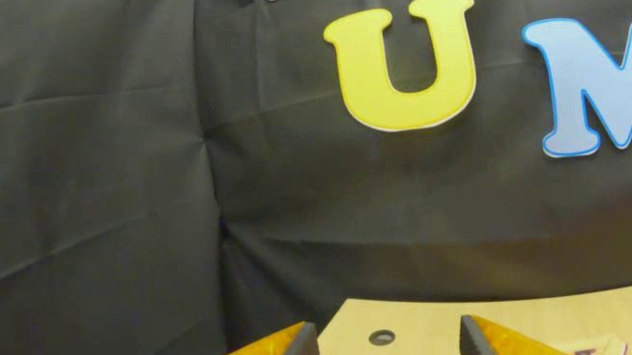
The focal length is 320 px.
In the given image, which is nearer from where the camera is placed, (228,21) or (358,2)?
(358,2)

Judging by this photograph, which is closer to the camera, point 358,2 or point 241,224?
point 358,2

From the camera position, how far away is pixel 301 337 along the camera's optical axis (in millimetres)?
127

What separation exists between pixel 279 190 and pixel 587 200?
0.801m

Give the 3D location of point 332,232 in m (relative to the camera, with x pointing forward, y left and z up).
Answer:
(0.807, -0.042, -0.167)

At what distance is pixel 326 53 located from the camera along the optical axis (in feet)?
2.576

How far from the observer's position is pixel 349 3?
0.754 m

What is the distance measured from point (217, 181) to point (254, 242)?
9.77 inches

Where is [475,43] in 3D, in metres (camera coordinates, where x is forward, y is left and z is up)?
(0.616, -0.370, 0.381)

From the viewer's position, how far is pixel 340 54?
748mm

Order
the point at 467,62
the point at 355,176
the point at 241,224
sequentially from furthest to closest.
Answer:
the point at 241,224 > the point at 355,176 > the point at 467,62

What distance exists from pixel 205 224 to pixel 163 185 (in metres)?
0.194

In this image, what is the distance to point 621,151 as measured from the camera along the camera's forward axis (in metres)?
0.442

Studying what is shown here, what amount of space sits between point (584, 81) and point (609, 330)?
0.649 metres

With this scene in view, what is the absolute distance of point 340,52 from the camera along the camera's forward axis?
0.748 metres

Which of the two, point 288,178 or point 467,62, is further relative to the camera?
point 288,178

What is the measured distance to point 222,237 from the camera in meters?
0.991

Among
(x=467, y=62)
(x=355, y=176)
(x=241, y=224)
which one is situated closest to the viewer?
(x=467, y=62)

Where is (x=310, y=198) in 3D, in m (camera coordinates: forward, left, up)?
(0.833, 0.015, -0.063)

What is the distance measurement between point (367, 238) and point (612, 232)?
63.3cm

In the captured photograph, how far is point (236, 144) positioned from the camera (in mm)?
923

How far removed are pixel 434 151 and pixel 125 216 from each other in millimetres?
811

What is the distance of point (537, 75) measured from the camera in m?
0.549
